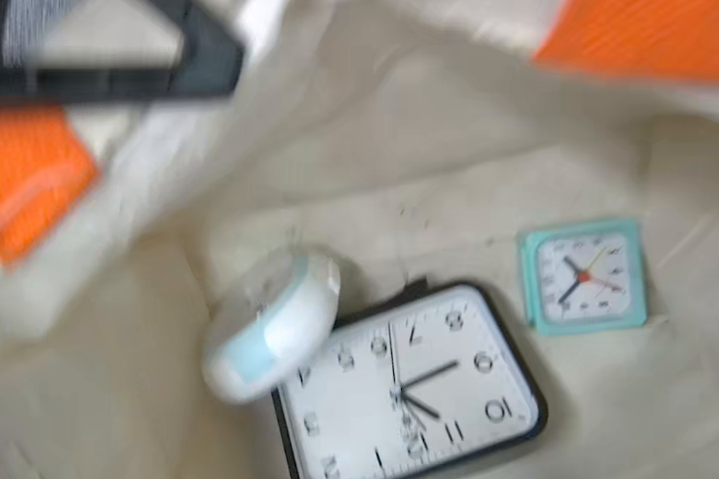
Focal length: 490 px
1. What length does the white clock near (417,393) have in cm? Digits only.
15.0
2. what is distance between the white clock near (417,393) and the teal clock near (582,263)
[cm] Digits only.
12.8
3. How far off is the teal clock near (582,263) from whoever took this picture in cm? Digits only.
30.4
